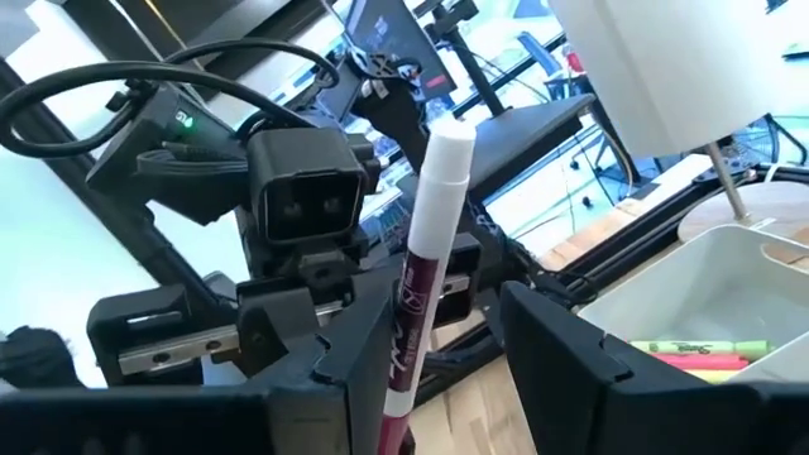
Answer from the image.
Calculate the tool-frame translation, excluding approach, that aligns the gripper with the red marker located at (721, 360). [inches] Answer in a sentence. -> To center the red marker located at (721, 360) on the tool axis, the gripper moves 10.8 in right and 7.4 in down.
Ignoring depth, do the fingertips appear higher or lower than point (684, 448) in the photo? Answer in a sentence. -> In the photo, the fingertips appear higher than point (684, 448).
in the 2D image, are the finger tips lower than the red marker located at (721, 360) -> No.
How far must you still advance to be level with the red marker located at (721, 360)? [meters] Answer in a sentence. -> The axial distance from the jaws to the red marker located at (721, 360) is 0.210 m.
